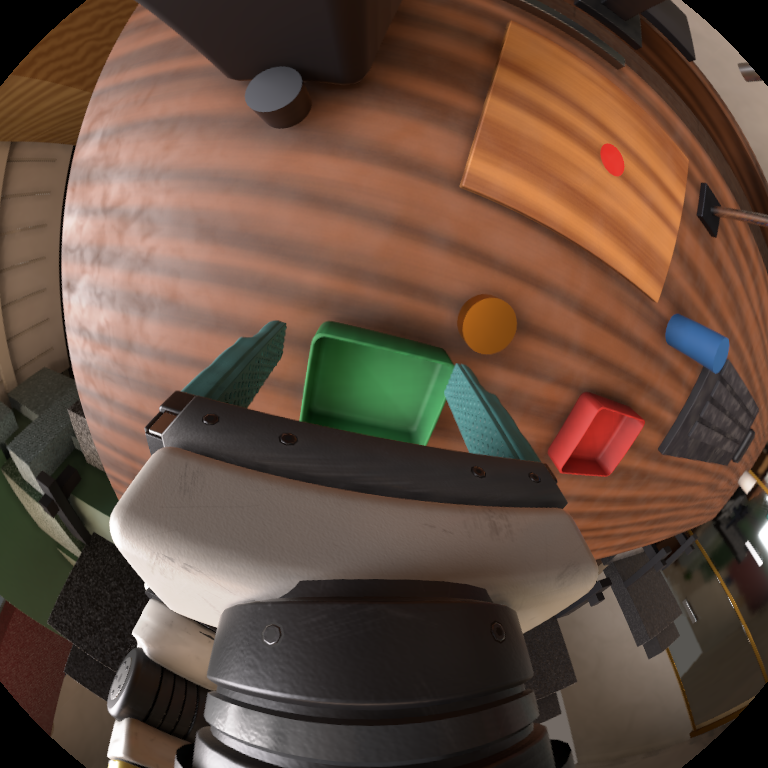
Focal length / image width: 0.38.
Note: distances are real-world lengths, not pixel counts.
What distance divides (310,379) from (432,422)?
0.377 feet

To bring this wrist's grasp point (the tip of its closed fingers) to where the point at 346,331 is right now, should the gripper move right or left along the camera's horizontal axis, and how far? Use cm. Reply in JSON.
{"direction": "left", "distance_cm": 2.1}

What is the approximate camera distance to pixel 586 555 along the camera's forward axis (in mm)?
51

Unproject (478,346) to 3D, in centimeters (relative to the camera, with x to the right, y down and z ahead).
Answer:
(8.4, -3.3, 24.9)

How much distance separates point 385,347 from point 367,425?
0.334 ft

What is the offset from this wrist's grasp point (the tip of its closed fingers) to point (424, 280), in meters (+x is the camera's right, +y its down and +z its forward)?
(0.044, -0.073, 0.053)

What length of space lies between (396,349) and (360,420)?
102 millimetres

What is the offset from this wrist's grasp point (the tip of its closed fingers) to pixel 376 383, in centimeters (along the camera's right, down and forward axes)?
(0.2, 1.5, 9.4)

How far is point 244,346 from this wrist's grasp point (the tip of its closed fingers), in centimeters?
8.1

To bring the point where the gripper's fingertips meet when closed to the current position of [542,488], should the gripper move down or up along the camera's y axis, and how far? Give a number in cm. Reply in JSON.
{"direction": "down", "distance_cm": 4.6}

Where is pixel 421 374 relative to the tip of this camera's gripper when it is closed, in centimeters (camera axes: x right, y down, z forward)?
(4.5, 0.7, 9.1)

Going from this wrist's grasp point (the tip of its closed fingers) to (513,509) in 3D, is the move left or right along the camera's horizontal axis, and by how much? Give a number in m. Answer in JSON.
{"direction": "right", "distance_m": 0.042}

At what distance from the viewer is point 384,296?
243 millimetres

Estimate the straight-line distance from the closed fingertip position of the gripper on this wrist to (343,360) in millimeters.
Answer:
87

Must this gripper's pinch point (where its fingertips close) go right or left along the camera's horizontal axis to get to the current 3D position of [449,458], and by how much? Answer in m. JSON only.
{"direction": "right", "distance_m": 0.027}

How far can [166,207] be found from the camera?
18.7 cm

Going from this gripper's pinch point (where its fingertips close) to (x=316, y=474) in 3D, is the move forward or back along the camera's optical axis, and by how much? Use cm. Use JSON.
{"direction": "back", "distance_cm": 12.5}

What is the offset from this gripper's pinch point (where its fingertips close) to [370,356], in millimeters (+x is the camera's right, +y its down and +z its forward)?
(-3, -9, 81)

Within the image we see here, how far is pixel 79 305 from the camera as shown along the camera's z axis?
215 millimetres

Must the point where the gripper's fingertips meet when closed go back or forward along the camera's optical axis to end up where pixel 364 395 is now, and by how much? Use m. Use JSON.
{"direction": "forward", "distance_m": 0.100}
